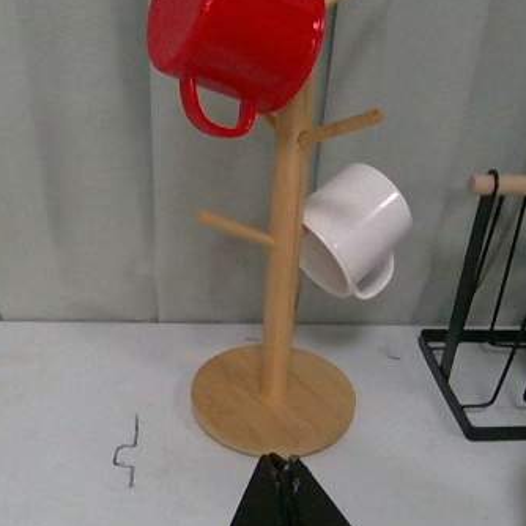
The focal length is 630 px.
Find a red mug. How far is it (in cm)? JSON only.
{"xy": [237, 19], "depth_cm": 29.0}
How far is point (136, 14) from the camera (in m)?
0.407
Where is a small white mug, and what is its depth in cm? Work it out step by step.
Position in the image: (356, 219)
Edge pixels: (328, 292), (375, 169)
Size in the image = sqrt((375 - 328)^2 + (292 - 169)^2) = 132 px
Actual size: about 9.1 cm
Distance from the camera = focal length * actual size / size in the image = 630 * 9.1 / 132 = 43.4 cm
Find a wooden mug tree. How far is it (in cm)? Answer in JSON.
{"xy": [265, 397], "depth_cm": 47.2}
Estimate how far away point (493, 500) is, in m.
0.409
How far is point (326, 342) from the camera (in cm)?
56.0
